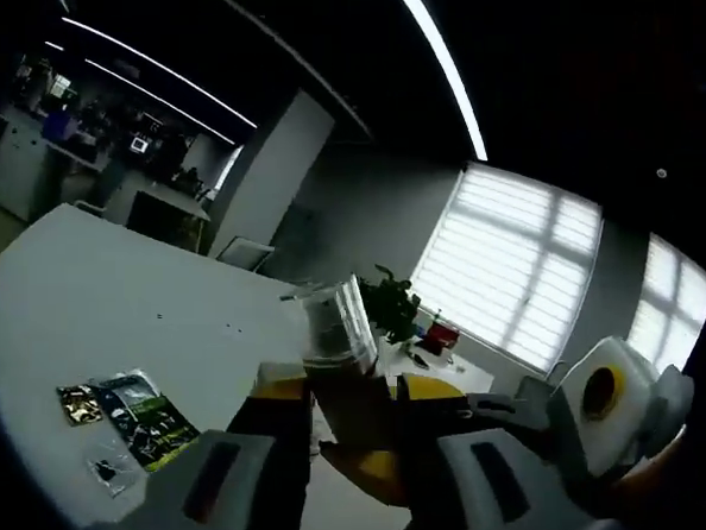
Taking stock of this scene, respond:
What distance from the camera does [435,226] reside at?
104.57 inches

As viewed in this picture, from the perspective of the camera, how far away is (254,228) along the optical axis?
9.577 feet

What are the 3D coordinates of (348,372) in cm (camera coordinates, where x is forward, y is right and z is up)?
(9.0, -0.2, -4.1)

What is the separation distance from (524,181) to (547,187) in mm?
283

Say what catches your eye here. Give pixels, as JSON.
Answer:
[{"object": "broad white table", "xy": [113, 298]}]

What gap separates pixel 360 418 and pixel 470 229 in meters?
2.724

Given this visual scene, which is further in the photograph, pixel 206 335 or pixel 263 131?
pixel 263 131

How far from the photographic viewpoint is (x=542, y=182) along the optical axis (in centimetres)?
207.4

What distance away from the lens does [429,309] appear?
8.229 ft

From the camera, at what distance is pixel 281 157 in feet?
8.991

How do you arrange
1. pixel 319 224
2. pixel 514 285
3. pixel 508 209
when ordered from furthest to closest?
pixel 319 224 > pixel 508 209 > pixel 514 285

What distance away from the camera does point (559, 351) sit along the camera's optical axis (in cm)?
164.3

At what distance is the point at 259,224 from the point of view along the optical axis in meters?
2.939

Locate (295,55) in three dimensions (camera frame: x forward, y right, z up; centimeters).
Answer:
(195.9, -63.5, 226.6)

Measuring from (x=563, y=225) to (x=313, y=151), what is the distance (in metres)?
3.113

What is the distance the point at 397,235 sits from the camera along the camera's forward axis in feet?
9.386

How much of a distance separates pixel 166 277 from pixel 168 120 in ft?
19.863

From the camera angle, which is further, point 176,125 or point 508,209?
point 176,125
